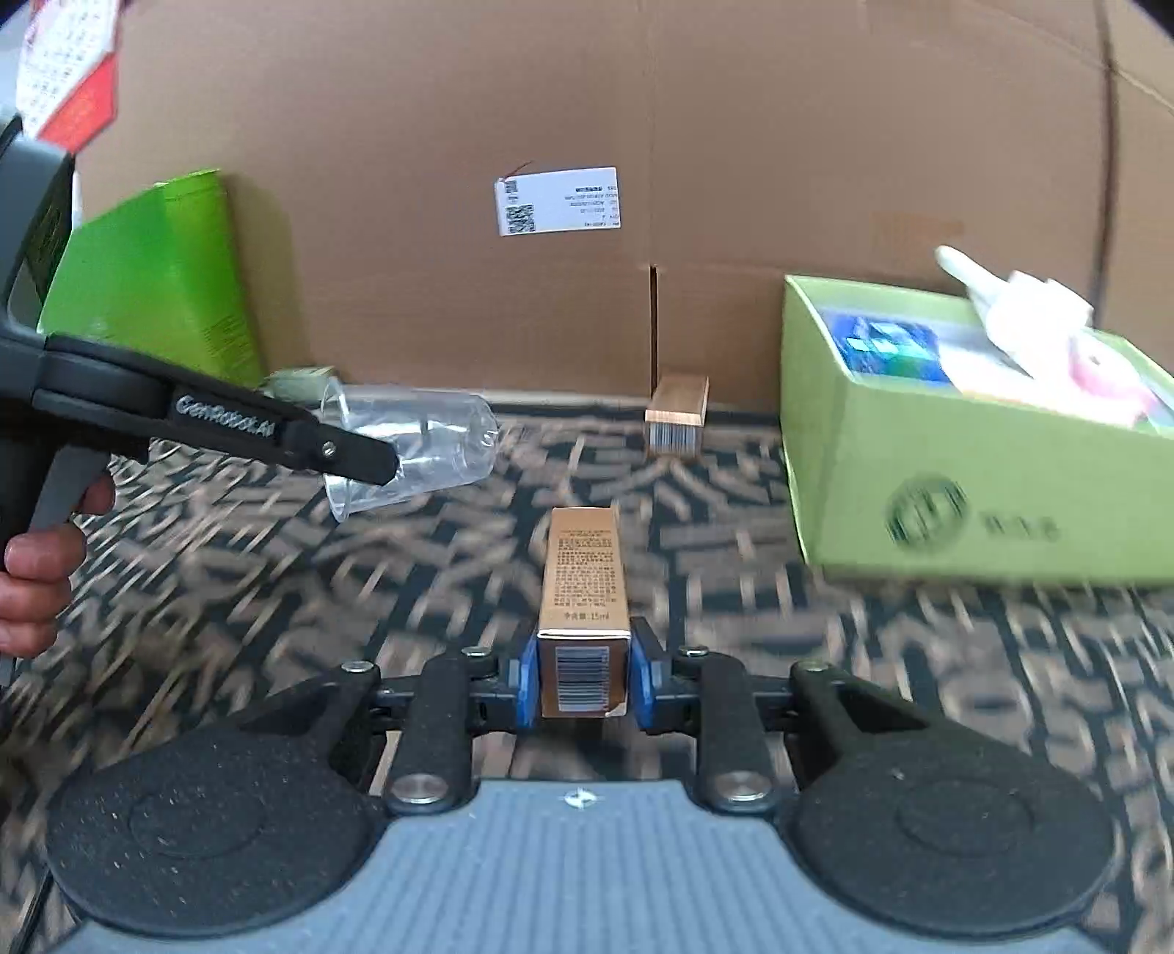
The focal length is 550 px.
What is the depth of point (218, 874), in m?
0.03
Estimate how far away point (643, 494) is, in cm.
27.0
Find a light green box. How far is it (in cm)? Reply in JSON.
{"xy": [910, 478], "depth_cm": 18.1}
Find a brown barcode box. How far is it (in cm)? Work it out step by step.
Pixel: (585, 630)
Edges: (540, 612), (628, 612)
Apparent size = 628 − 540 = 88 px
Physical size ≈ 2.1 cm
Distance from the camera = focal length × physical size / apparent size = 550 × 2.1 / 88 = 13.1 cm
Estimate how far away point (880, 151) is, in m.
0.24
